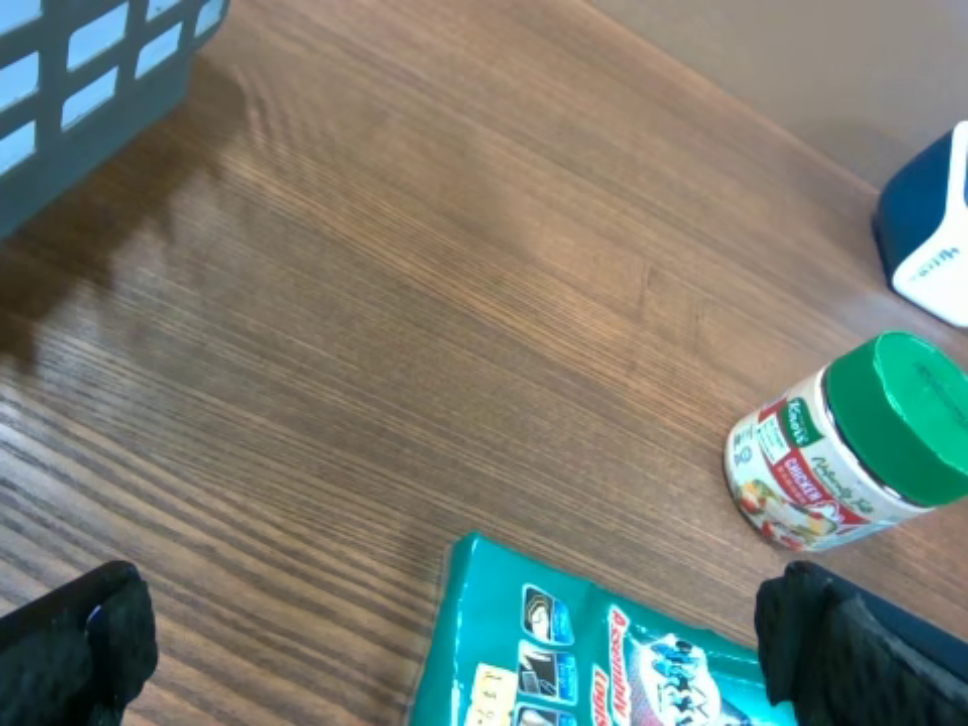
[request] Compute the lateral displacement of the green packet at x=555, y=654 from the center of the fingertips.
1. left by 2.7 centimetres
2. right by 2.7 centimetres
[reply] 2
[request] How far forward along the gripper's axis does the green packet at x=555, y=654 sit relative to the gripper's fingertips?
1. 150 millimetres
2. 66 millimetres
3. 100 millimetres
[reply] 2
